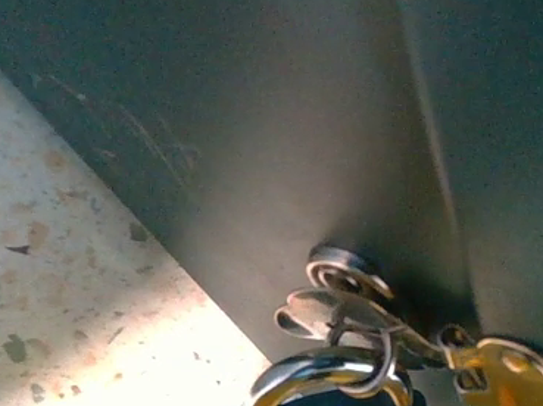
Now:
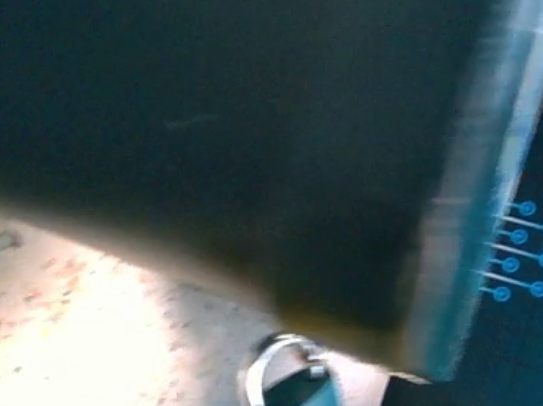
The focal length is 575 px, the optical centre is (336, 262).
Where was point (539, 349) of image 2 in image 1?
out of view
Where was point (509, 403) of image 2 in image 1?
out of view
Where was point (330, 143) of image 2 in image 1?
out of view
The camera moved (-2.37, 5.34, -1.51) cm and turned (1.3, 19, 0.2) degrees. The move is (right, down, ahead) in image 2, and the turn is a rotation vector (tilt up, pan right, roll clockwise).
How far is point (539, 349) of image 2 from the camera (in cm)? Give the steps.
Same point in image 1: out of view, so can't triangulate
Estimated depth ≈ 66.3 cm
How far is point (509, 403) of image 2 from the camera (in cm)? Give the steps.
Same point in image 1: out of view, so can't triangulate
Estimated depth ≈ 65.7 cm
